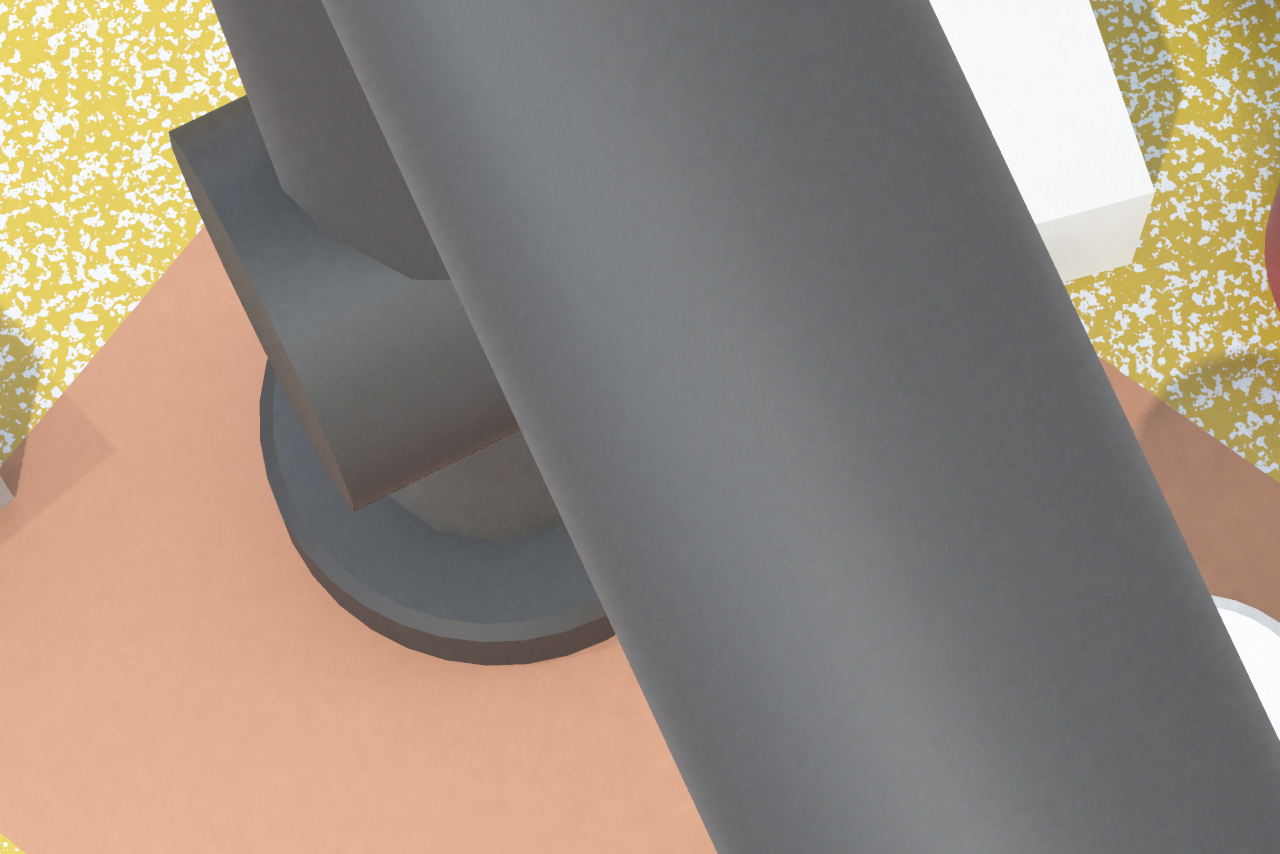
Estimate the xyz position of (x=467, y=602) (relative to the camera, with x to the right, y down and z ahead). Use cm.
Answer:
(-4.6, 4.7, 101.0)

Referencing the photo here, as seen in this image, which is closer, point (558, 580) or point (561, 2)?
point (561, 2)

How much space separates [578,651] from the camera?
3.405 ft

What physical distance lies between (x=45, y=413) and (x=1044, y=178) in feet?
0.942

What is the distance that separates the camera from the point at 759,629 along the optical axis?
482 millimetres

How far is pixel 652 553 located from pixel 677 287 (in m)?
0.036

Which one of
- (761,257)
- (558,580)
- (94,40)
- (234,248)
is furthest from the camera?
(94,40)

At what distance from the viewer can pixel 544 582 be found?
1012mm

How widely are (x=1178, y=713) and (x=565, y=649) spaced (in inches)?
21.80

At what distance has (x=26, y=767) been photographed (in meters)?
1.034

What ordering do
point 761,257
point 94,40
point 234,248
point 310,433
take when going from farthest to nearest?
point 94,40, point 310,433, point 234,248, point 761,257

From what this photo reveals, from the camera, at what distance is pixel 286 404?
1.027 m

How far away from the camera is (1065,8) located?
40.72 inches

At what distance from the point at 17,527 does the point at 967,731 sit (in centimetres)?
61.8

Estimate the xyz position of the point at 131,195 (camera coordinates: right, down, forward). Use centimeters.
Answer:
(-14.6, -6.6, 108.4)

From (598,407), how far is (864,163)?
0.047 m

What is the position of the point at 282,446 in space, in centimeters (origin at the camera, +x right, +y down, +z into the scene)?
(-9.7, 0.5, 102.4)

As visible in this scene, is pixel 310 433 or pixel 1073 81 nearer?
pixel 310 433

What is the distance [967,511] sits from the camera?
1.570 feet

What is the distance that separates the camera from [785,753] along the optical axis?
485mm

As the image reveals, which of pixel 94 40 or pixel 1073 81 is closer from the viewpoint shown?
pixel 1073 81

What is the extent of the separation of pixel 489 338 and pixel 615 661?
53.9 centimetres

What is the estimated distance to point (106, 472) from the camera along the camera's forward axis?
1059 mm
